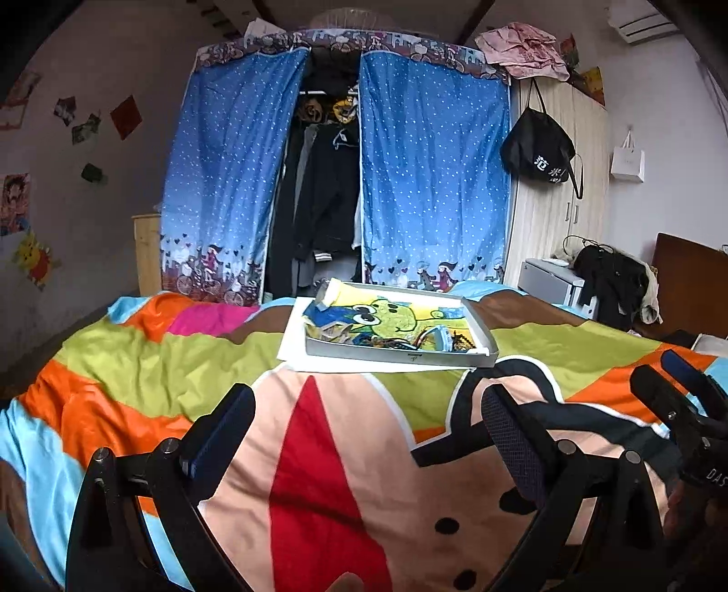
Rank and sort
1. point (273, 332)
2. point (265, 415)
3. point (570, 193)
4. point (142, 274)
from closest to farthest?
point (265, 415) → point (273, 332) → point (570, 193) → point (142, 274)

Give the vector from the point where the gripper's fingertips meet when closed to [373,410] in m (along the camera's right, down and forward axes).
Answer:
(0.012, 0.124, 0.275)

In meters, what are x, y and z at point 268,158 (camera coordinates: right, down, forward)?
(-0.403, -0.616, 0.994)

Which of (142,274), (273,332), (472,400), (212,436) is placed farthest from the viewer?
(142,274)

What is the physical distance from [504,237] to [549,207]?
345 mm

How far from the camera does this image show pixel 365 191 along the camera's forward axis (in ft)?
3.493

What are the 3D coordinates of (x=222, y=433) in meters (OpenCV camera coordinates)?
(-0.048, 0.042, 0.077)

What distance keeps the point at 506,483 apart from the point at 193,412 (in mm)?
485

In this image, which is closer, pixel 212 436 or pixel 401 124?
pixel 212 436

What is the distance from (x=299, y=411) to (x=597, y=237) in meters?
1.675

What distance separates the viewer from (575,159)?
0.997 metres

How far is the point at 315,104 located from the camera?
3.284 feet

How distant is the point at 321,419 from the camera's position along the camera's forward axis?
39.1 cm

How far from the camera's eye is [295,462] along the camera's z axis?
0.334 metres

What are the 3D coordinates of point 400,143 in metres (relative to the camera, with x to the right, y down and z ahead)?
(0.145, -0.683, 1.025)

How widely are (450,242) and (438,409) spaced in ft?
2.891

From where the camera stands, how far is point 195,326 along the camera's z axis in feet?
1.805

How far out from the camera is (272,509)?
9.27 inches

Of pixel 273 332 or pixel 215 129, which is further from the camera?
pixel 215 129

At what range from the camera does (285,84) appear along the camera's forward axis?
88.0 cm

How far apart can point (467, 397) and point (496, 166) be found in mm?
1060

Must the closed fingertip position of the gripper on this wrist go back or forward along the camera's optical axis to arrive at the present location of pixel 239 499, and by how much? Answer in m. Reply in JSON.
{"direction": "forward", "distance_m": 0.107}

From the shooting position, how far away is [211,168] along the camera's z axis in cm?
102.0

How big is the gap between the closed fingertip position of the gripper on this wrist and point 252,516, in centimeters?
24.6

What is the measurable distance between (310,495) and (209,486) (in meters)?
0.296

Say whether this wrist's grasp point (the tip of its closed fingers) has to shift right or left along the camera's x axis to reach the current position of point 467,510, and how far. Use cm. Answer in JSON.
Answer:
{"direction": "right", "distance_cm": 12.9}

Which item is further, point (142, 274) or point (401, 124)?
point (142, 274)
